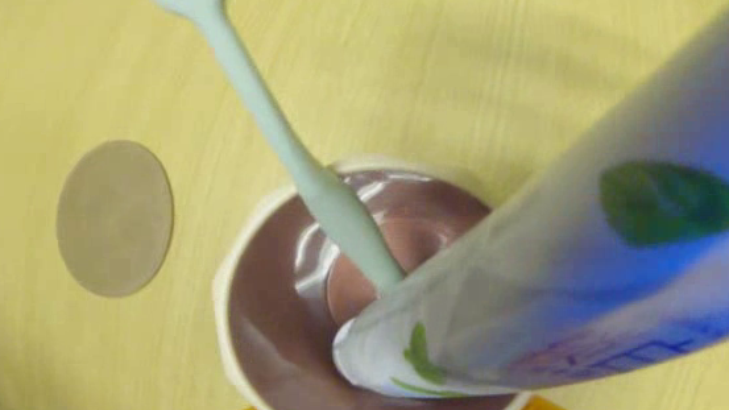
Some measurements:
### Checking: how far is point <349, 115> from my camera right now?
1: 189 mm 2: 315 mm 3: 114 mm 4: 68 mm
1

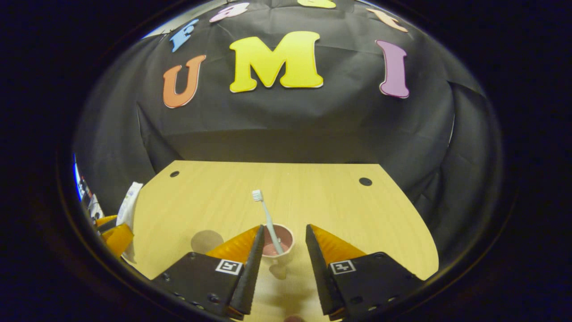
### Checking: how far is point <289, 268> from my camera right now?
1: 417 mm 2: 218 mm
2

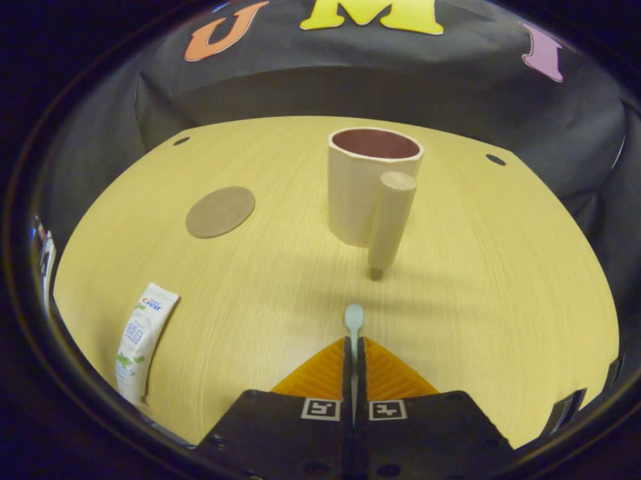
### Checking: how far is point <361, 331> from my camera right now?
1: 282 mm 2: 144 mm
2

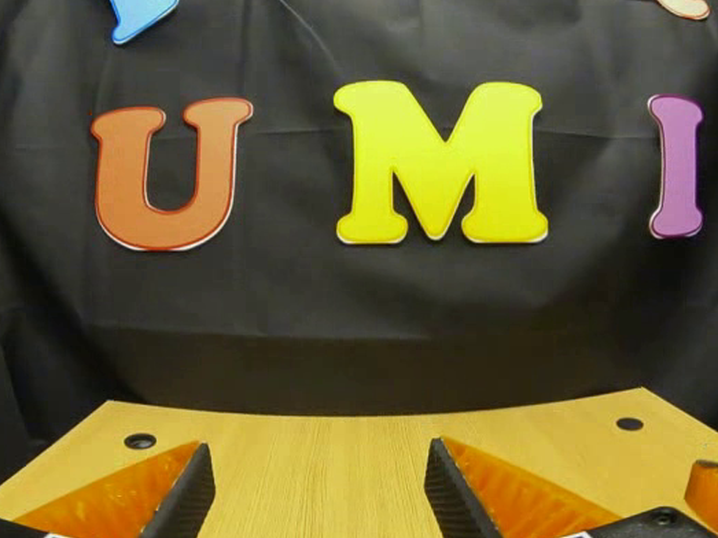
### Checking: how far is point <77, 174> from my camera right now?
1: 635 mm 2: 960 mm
1

